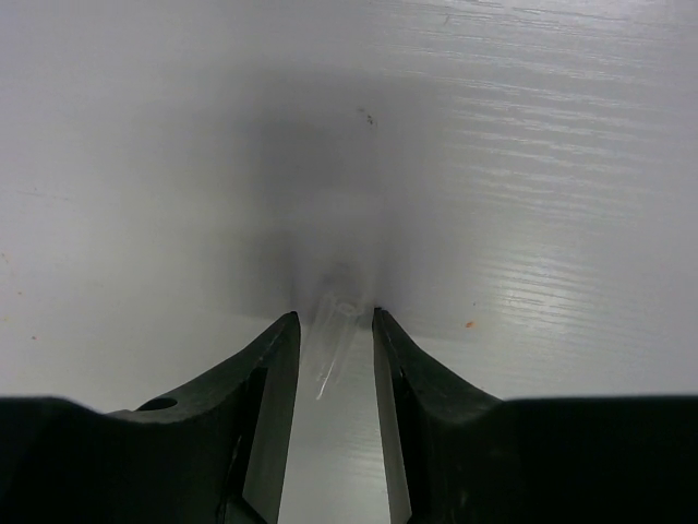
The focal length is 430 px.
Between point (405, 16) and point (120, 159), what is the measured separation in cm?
10.0

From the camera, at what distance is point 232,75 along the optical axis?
0.126 meters

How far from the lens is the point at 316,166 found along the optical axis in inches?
5.29

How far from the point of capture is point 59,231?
0.155 metres

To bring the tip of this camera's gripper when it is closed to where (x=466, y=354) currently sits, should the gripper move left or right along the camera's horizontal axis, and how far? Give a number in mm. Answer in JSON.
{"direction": "right", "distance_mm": 47}

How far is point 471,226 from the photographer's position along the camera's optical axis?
136mm

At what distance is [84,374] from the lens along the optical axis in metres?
0.183

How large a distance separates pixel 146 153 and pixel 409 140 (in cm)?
8.4

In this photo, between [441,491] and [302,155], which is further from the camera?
[302,155]

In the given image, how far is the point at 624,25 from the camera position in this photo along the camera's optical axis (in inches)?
4.31

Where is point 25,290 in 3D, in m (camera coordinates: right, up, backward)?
(-0.129, -0.010, -0.168)

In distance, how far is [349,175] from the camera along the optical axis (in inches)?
5.29

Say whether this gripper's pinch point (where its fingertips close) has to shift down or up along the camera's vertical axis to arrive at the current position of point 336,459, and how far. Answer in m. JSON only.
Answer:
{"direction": "down", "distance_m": 0.064}

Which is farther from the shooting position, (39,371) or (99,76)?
(39,371)

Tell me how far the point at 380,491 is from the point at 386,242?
119 millimetres

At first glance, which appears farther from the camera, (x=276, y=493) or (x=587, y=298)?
(x=587, y=298)

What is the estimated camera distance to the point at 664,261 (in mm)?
133

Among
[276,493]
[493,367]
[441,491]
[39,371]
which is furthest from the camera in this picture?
[39,371]

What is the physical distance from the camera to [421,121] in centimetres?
12.5

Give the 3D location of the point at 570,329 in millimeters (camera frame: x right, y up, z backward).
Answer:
(75, -22, -147)

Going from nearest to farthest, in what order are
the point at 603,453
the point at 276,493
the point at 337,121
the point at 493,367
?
the point at 603,453 < the point at 276,493 < the point at 337,121 < the point at 493,367

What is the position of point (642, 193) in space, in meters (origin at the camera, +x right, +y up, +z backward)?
(0.086, 0.021, -0.126)

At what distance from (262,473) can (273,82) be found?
0.103m

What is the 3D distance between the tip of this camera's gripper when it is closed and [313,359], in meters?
0.025

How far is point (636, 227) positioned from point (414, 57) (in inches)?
3.31

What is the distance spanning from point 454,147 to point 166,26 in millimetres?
90

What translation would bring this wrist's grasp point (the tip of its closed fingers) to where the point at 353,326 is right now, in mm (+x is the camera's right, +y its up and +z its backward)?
(6, -3, -8)
